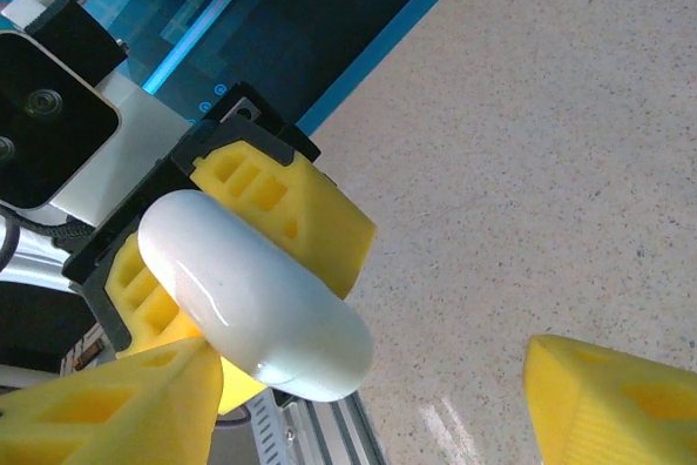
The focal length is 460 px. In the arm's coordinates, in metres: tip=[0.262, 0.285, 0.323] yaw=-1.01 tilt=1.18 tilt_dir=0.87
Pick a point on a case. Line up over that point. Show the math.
Case: pixel (252, 295)
Spot straight below the gripper: (372, 358)
Error right in the picture ≈ -0.007 m
Error up in the picture ≈ 0.007 m
Picture right, in the arm's axes = (cos(yaw), sin(yaw)) = (cos(-1.01), sin(-1.01)) = (0.532, -0.847)
Picture up, in the arm's axes = (-sin(yaw), cos(yaw)) = (0.847, 0.532)
Move = error right × picture right + error up × picture up = -0.007 × (0.532, -0.847) + 0.007 × (0.847, 0.532) = (0.002, 0.010) m
New position = tip + move = (0.262, 0.285) + (0.002, 0.010) = (0.264, 0.295) m
Distance to move = √(0.002² + 0.010²) = 0.010 m
Lined up before the move (within 0.02 m)? 0.010 < 0.02, so yes
